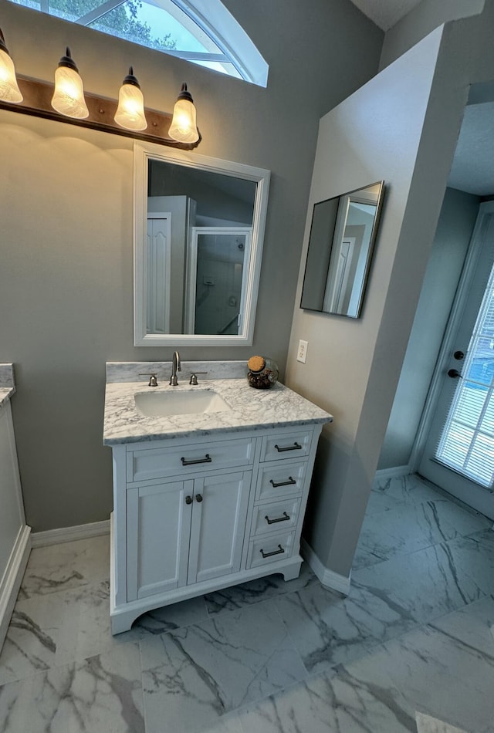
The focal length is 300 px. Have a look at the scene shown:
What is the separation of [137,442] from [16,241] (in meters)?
0.99

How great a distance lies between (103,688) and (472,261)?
10.3ft

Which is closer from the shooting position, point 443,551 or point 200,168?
point 200,168

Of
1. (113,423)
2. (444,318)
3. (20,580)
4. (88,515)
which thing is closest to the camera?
(113,423)

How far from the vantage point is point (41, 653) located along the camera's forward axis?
45.6 inches

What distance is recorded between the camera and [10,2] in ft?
3.51

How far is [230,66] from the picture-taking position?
4.91ft

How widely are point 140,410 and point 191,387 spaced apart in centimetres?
26

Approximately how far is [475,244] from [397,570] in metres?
2.26

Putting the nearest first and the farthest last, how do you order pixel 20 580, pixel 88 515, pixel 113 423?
pixel 113 423, pixel 20 580, pixel 88 515

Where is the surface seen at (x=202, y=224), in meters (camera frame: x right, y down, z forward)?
(-0.22, -0.71, 1.51)

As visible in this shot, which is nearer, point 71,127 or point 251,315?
point 71,127

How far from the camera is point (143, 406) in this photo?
57.5 inches

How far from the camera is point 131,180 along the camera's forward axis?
134cm

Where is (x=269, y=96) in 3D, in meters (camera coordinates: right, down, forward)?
(0.11, -1.30, 1.46)

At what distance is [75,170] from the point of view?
4.13 feet

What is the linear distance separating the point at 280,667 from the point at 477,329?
240cm

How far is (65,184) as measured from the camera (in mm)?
1260

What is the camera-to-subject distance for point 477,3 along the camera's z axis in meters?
1.05

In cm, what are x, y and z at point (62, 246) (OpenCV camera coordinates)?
(-80, -52, 131)

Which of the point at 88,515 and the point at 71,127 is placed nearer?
the point at 71,127

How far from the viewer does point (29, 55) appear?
112cm

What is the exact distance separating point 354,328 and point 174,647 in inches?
60.0
